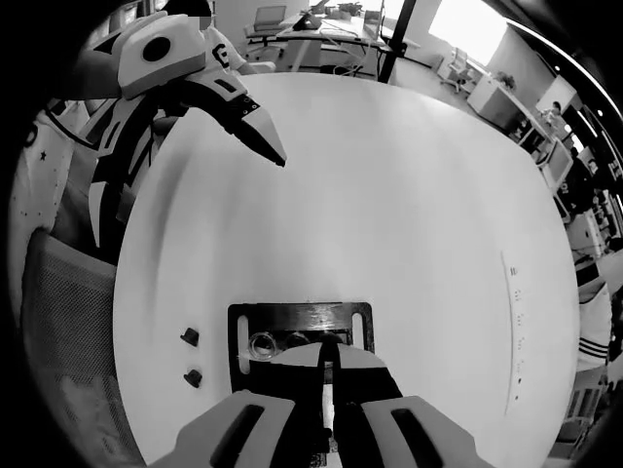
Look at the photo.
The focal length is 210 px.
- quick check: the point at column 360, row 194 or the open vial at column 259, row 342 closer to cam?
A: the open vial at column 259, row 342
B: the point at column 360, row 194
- A: the open vial at column 259, row 342
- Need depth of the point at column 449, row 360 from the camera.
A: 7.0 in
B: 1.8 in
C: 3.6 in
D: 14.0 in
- A: 7.0 in
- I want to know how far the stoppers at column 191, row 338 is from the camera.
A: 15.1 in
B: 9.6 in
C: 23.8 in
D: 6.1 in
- D: 6.1 in
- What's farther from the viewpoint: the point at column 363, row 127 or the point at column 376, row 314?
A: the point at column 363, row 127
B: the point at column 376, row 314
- A: the point at column 363, row 127
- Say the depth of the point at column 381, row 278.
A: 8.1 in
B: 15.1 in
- A: 8.1 in
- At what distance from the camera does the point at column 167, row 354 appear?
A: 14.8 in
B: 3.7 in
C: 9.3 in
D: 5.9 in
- D: 5.9 in
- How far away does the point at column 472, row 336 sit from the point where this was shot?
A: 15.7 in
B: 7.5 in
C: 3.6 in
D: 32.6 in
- B: 7.5 in
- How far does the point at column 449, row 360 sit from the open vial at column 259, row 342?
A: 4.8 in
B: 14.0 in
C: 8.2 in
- C: 8.2 in
